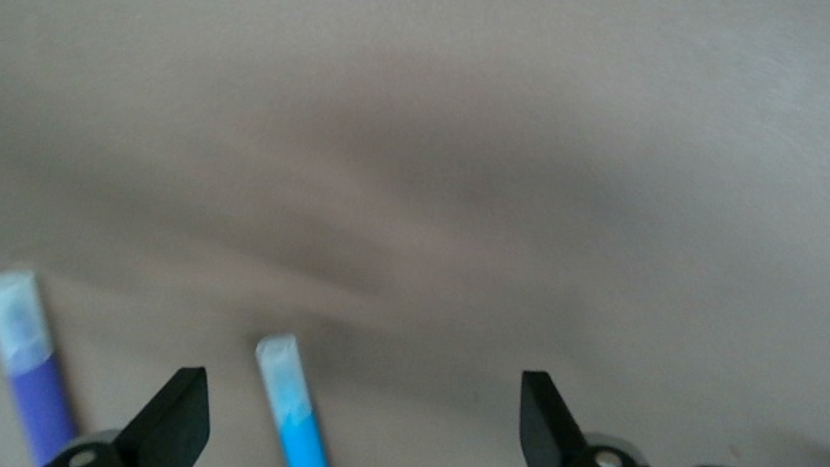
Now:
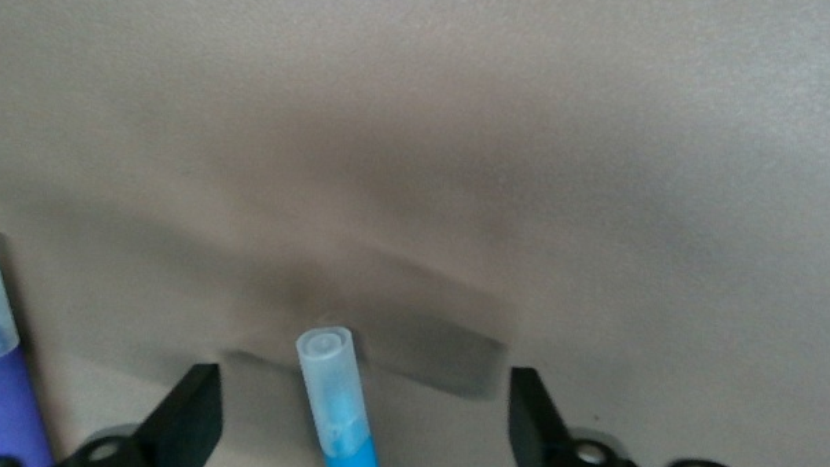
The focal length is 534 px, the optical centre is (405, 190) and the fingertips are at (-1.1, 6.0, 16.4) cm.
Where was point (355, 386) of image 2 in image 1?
[299, 379]
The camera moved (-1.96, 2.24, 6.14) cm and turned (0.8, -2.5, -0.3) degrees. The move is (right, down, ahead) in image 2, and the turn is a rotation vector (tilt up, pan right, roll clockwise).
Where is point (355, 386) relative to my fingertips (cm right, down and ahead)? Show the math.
In image 1: (299, 379)
Lens distortion: small
Corrected for the turn = (299, 379) rotated by (-0.8, 2.5, 0.3) degrees = (322, 385)
Disparity in x = 322 - 355 = -33 px
Pixels from centre = 322 - 405 = -83 px
Depth = (focal length * move right - pixels from centre * move ahead) / disparity = (534 * (-1.96) - (-83) * 6.14) / (-33) = (-1046.64 - (-509.62)) / (-33) = -537.02 / (-33) = 16.3 cm
Right of the camera = (x - centre x) * depth / focal length = (355 - 405) * 16.3 / 534 = -1.5 cm
Down from the camera = (y - centre y) * depth / focal length = (386 - 190) * 16.3 / 534 = 6.0 cm
Offset = (right, down, depth) - fingertips = (-1.5, 6.0, 16.3) - (-1.1, 6.0, 16.4) = (-0.4, 0.0, -0.1) cm
Between the fingers? yes
